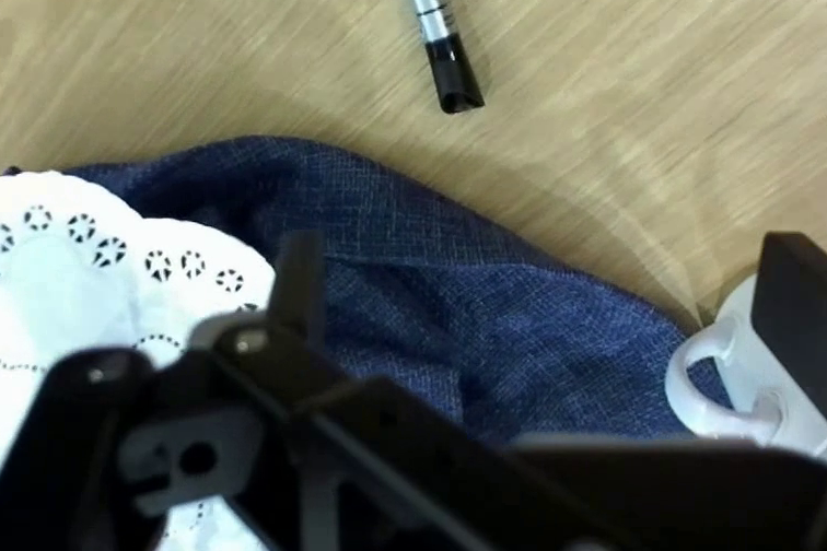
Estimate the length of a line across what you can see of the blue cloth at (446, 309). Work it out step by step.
Real span ≈ 29.7 cm
Opposite edges: (157, 159), (683, 433)
Apparent span = √((683 − 157)² + (433 − 159)²) = 593 px
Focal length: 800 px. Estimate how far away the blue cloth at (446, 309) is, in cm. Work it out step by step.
Depth = focal length × real span ÷ apparent span = 800 × 29.7 ÷ 593 = 40.1 cm
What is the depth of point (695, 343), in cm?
36.4
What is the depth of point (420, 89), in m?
0.391
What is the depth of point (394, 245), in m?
0.377
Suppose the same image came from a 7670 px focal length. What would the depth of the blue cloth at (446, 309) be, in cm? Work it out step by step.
Depth = focal length × real span ÷ apparent span = 7670 × 29.7 ÷ 593 = 384.1 cm
